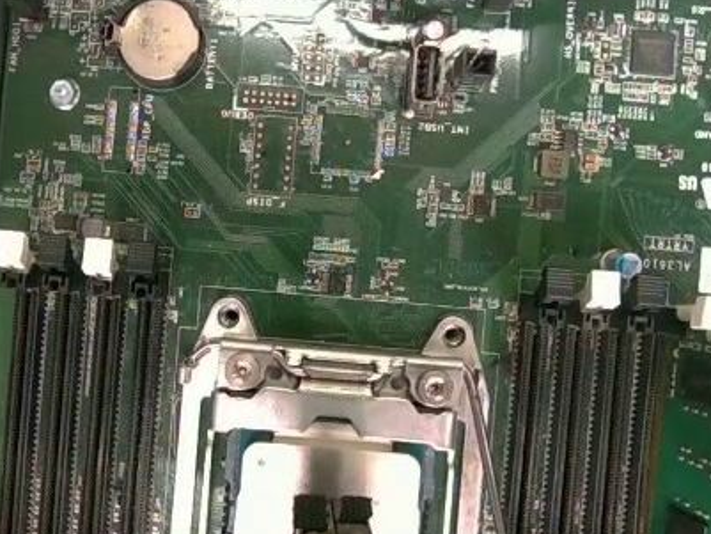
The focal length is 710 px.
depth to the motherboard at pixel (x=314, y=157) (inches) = 7
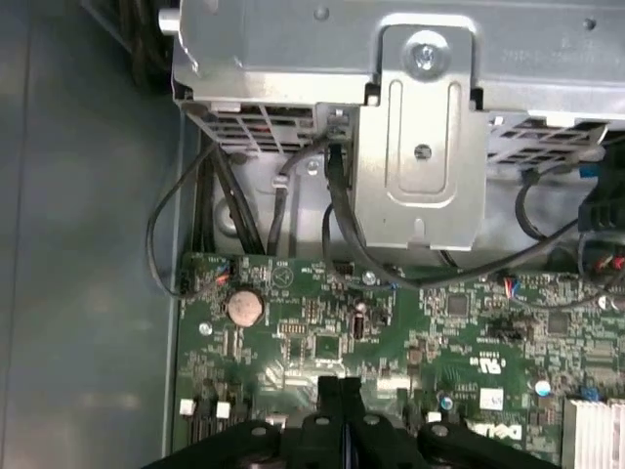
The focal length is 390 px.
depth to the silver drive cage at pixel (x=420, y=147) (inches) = 6
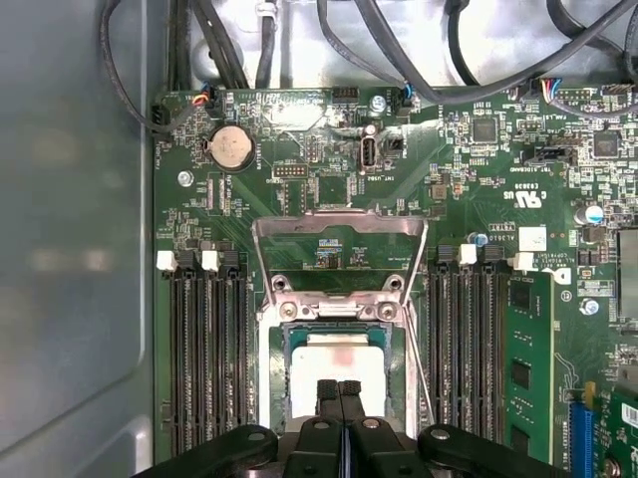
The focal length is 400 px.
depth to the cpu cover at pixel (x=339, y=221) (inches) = 7
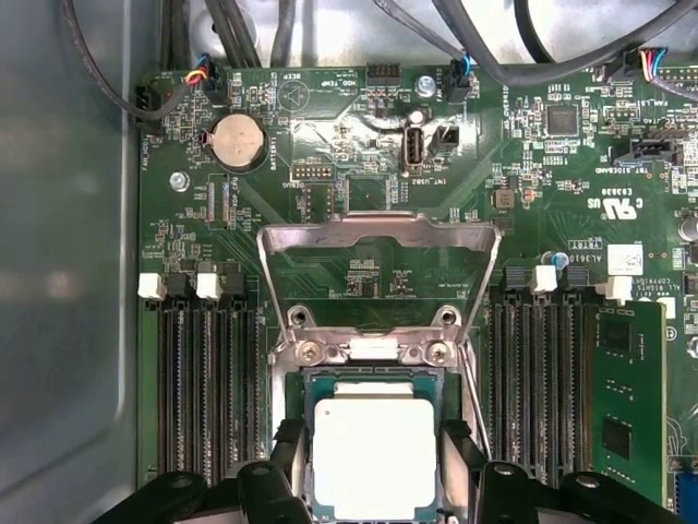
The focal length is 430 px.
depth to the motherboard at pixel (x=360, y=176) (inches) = 6
